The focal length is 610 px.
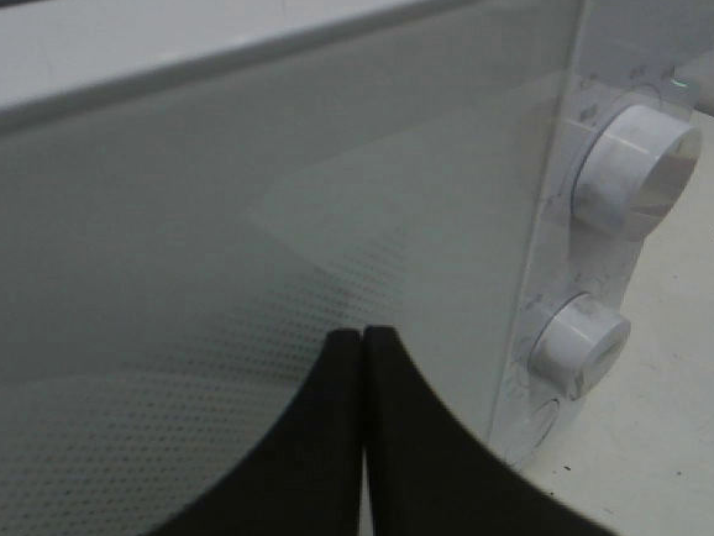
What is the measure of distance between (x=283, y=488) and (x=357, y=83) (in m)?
0.061

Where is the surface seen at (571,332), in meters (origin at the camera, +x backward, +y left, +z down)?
(-0.206, -0.072, 0.022)

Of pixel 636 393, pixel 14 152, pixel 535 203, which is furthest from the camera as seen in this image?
pixel 636 393

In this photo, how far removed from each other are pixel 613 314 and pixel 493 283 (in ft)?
0.230

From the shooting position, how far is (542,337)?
21.0cm

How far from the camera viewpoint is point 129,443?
0.336 feet

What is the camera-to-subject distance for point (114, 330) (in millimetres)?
89

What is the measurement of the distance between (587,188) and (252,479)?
13.1cm

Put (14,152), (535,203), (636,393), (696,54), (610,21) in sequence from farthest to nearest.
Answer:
(636,393) → (696,54) → (535,203) → (610,21) → (14,152)

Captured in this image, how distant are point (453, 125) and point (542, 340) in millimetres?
114

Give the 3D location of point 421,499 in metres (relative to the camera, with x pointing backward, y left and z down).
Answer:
(-0.066, -0.007, 0.025)

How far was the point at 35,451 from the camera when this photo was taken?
0.091 metres

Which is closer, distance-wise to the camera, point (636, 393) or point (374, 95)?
point (374, 95)

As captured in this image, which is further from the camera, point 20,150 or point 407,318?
point 407,318

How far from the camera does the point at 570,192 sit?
17.0 centimetres

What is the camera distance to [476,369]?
0.615ft

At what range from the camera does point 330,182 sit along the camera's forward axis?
0.337 ft

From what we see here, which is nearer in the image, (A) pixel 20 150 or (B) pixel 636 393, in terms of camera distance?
(A) pixel 20 150

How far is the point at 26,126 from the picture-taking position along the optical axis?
0.068 m

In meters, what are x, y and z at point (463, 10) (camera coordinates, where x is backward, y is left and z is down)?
(-0.104, -0.018, -0.044)

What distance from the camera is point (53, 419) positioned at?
0.090 metres

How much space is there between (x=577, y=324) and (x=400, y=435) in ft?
0.469

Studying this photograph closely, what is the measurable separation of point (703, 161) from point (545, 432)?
357 mm
